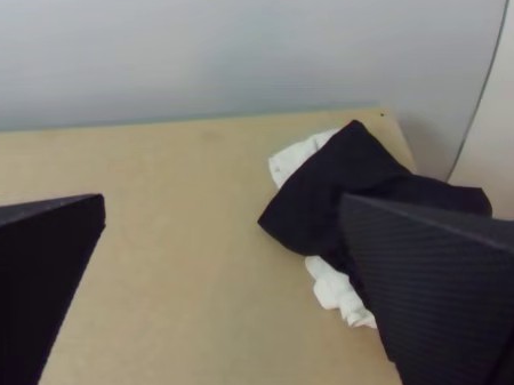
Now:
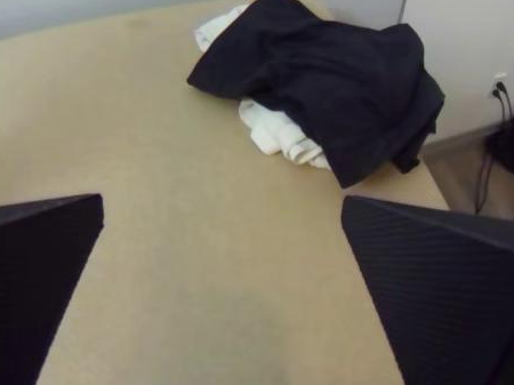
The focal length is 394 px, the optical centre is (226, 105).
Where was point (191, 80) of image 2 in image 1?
[261, 222]
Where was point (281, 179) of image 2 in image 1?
[334, 335]
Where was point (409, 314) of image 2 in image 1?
on the gripper
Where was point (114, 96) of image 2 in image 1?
[183, 224]
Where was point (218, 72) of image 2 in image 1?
[290, 221]
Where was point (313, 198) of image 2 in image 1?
[360, 357]
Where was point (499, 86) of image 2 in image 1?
out of view
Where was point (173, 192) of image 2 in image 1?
[233, 338]
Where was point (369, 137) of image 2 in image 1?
hidden
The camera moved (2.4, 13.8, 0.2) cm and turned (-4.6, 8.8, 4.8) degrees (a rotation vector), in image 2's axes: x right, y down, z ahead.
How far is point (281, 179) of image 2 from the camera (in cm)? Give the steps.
In image 1: (334, 335)
Lens distortion: too large to triangulate
Depth by eye: about 40.3 cm
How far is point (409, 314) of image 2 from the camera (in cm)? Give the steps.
In image 1: it moves with the camera, so can't triangulate
Depth by eye: about 7.0 cm
